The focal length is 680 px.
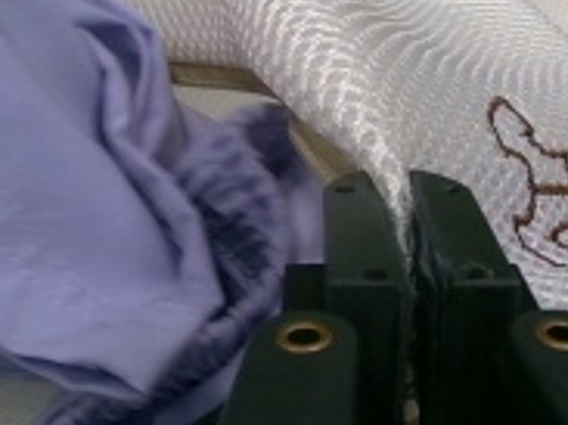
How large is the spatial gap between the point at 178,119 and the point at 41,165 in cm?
5.2

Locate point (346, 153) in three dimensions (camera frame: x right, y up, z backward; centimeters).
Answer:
(1.1, 1.0, -11.5)

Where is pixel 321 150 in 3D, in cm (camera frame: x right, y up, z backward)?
(0.7, 1.2, -12.8)

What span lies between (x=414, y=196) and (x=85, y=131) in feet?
0.215

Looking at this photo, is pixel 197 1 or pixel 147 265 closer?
pixel 147 265

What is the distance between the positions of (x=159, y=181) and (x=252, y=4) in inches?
1.74

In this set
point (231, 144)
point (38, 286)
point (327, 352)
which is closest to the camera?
point (327, 352)

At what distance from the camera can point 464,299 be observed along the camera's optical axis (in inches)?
2.92

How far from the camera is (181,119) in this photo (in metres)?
0.156

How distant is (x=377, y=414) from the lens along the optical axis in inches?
3.02

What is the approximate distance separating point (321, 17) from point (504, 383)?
0.299 ft

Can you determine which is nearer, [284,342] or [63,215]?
[284,342]

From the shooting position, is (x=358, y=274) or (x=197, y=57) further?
(x=197, y=57)

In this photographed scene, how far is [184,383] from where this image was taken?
0.115 metres

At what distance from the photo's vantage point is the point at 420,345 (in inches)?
3.30

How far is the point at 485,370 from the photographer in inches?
2.96

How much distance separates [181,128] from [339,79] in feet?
0.149

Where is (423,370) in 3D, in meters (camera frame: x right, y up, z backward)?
(0.017, -0.019, -0.083)

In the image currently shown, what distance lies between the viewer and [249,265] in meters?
0.134

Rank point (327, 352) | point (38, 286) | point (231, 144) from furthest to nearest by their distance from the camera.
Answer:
point (231, 144) → point (38, 286) → point (327, 352)

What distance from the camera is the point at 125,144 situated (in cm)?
13.3

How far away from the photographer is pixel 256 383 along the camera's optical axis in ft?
0.206
